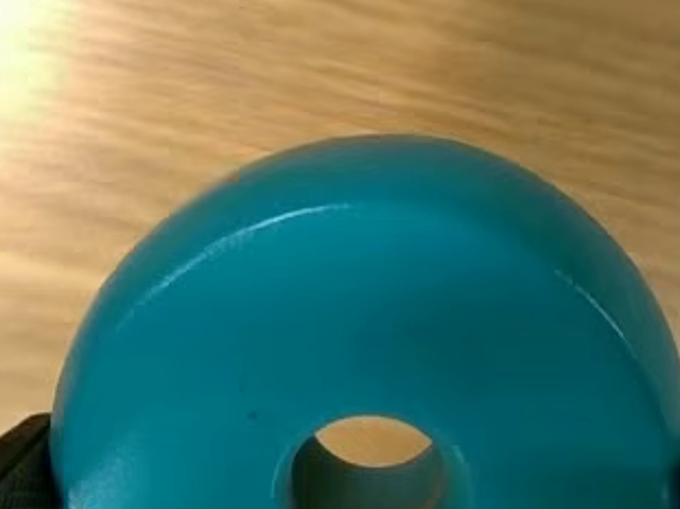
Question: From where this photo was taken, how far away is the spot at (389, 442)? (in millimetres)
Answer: 197 mm

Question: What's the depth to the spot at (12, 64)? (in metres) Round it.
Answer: 0.16 m

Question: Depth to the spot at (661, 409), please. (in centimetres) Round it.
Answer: 8 cm

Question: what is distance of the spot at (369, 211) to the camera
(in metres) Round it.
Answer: 0.07 m

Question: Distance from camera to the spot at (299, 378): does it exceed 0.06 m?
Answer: yes

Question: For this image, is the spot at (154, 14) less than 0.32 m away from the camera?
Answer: yes

